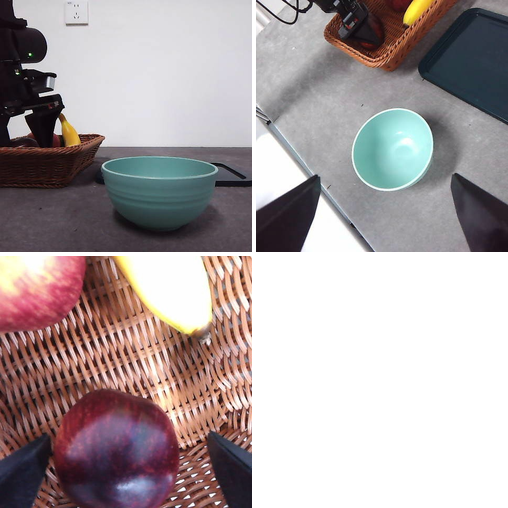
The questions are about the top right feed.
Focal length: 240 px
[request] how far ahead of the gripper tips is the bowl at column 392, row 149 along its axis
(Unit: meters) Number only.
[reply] 0.226
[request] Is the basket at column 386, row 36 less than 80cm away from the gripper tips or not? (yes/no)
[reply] yes
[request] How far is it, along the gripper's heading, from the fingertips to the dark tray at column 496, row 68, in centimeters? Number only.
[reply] 27.1
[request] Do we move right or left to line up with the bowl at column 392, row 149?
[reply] right
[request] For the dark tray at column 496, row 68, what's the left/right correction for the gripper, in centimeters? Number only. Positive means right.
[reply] +17.2
